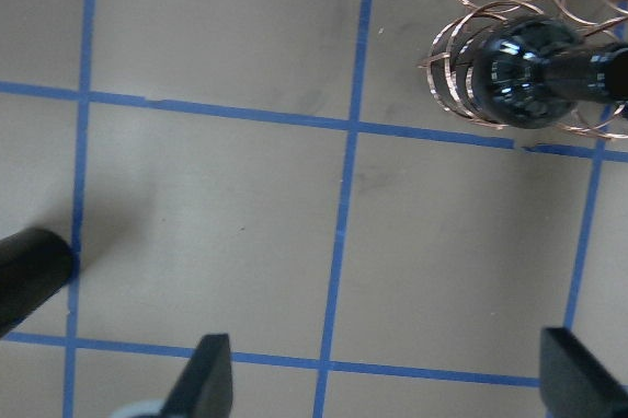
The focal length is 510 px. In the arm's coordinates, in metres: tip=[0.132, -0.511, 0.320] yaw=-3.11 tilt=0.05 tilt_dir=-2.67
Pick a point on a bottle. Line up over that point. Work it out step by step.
Bottle: pixel (523, 70)
Where the gripper would land: (343, 192)
Gap right in the picture ≈ 0.100 m
Gap up in the picture ≈ 0.096 m
Picture right, in the arm's axes = (cos(yaw), sin(yaw)) = (cos(-3.11), sin(-3.11)) = (-1.000, -0.032)
Picture up, in the arm's axes = (-sin(yaw), cos(yaw)) = (0.032, -1.000)
Move = gap right * picture right + gap up * picture up = 0.100 * (-1.000, -0.032) + 0.096 * (0.032, -1.000) = (-0.097, -0.099) m
Goal = tip + move = (0.132, -0.511) + (-0.097, -0.099) = (0.035, -0.610) m
Length of the move = sqrt((-0.097)^2 + (-0.099)^2) = 0.139 m
Already lined up (within 0.02 m)? 0.139 >= 0.02, so no
